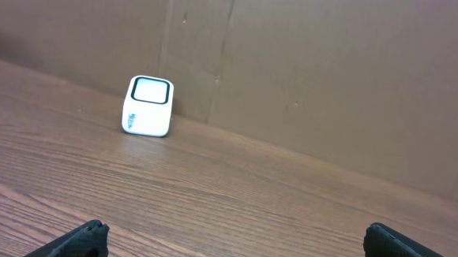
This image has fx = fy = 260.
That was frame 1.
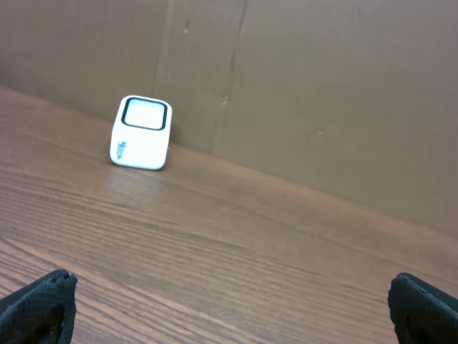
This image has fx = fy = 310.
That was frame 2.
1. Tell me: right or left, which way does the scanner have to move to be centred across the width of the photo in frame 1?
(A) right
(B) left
(A)
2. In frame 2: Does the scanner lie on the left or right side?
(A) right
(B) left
(B)
